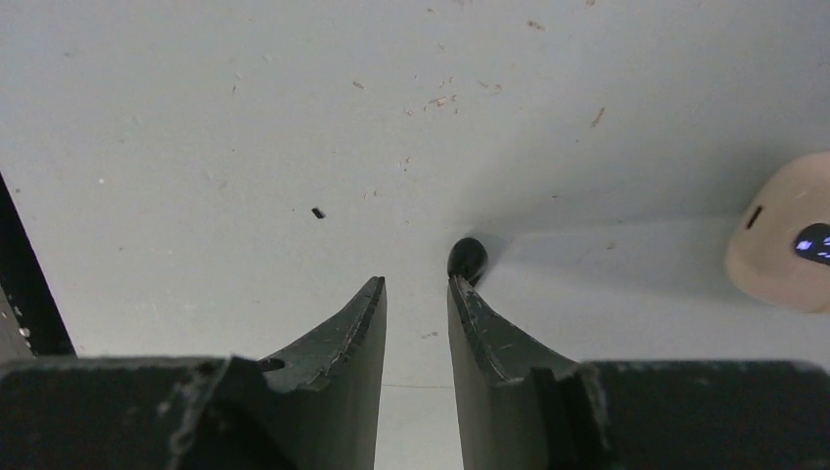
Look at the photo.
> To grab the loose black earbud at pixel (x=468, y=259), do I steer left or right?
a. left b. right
b.
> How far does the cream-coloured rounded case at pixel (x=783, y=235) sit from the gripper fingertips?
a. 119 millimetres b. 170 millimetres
a.
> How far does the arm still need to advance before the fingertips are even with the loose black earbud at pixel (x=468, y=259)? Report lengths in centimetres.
1.7 centimetres
